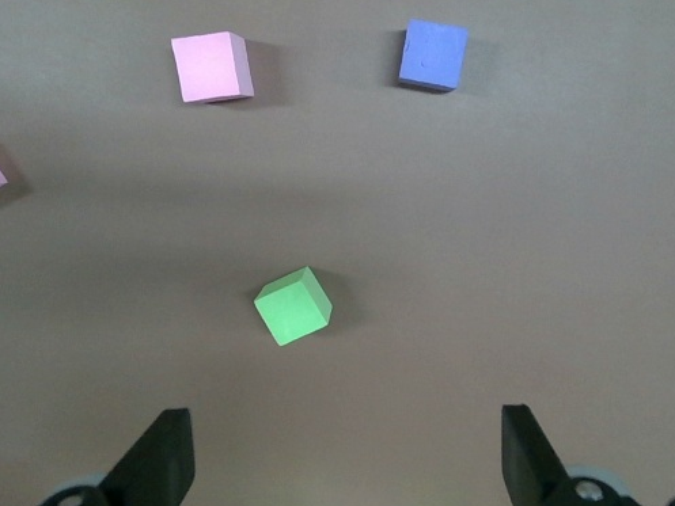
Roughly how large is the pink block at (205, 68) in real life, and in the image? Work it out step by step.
Physical size ≈ 7.0 cm
Edge pixels: (178, 72), (248, 62)
Apparent size = √((248 − 178)² + (72 − 62)²) = 71 px
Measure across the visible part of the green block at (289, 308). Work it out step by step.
Physical size ≈ 7.1 cm
Edge pixels: (265, 321), (323, 291)
Apparent size = √((323 − 265)² + (321 − 291)²) = 65 px
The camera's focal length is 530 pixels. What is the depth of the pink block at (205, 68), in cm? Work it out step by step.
Distance = focal length × physical size ÷ apparent size = 530 × 7.0 ÷ 71 = 52.3 cm
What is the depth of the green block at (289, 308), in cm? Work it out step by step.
Distance = focal length × physical size ÷ apparent size = 530 × 7.1 ÷ 65 = 57.9 cm
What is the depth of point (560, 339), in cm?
63.5
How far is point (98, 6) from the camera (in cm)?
57.4
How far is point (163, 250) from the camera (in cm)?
62.4
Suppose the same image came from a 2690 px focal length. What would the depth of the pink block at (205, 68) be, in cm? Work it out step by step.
Distance = focal length × physical size ÷ apparent size = 2690 × 7.0 ÷ 71 = 265.2 cm
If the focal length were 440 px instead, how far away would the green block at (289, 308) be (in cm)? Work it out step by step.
Distance = focal length × physical size ÷ apparent size = 440 × 7.1 ÷ 65 = 48.1 cm
